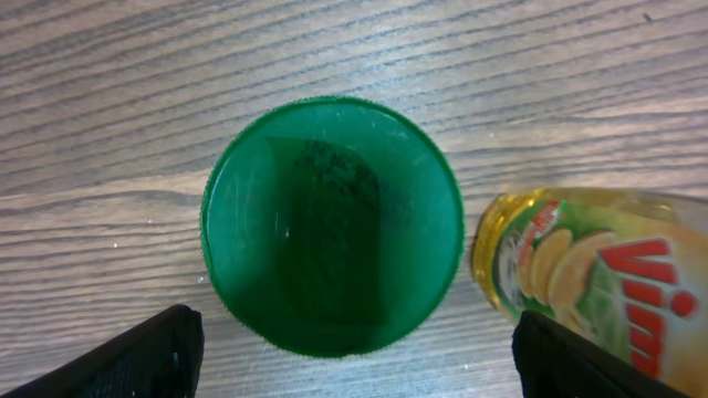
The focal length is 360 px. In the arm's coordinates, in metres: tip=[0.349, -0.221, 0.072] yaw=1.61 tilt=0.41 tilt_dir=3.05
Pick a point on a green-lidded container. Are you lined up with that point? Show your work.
Green-lidded container: at (333, 220)
Where the gripper would land: (351, 327)
Gap right in the image ≈ -0.005 m
Gap up in the image ≈ 0.029 m
Image right, in the arm's axes = (cos(yaw), sin(yaw)) = (cos(1.61), sin(1.61)) = (-0.039, 0.999)
Image up, in the arm's axes = (-sin(yaw), cos(yaw)) = (-0.999, -0.039)
Move = gap right × image right + gap up × image up = -0.005 × (-0.039, 0.999) + 0.029 × (-0.999, -0.039) = (-0.029, -0.006) m
Target = tip + move = (0.349, -0.221) + (-0.029, -0.006) = (0.320, -0.227) m
Length of the move = √((-0.029)² + (-0.006)²) = 0.030 m
Lined up (within 0.02 m)? 0.030 ≥ 0.02, so no
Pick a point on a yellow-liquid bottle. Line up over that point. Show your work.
Yellow-liquid bottle: at (591, 254)
Where the gripper would land: (351, 327)
Gap right in the image ≈ 0.067 m
Gap up in the image ≈ 0.018 m
Image right, in the arm's axes = (cos(yaw), sin(yaw)) = (cos(1.61), sin(1.61)) = (-0.039, 0.999)
Image up, in the arm's axes = (-sin(yaw), cos(yaw)) = (-0.999, -0.039)
Move = gap right × image right + gap up × image up = 0.067 × (-0.039, 0.999) + 0.018 × (-0.999, -0.039) = (-0.021, 0.066) m
Target = tip + move = (0.349, -0.221) + (-0.021, 0.066) = (0.328, -0.155) m
Length of the move = √((-0.021)² + 0.066²) = 0.069 m
Already lined up (within 0.02 m)? 0.069 ≥ 0.02, so no
